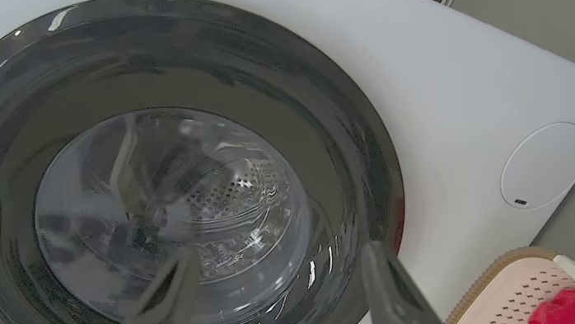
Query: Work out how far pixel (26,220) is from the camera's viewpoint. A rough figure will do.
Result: Close to 386 millimeters.
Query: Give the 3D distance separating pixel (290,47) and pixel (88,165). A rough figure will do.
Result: Around 229 millimeters.
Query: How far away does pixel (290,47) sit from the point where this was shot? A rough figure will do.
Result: Around 330 millimeters.
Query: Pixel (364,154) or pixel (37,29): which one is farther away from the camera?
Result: Pixel (364,154).
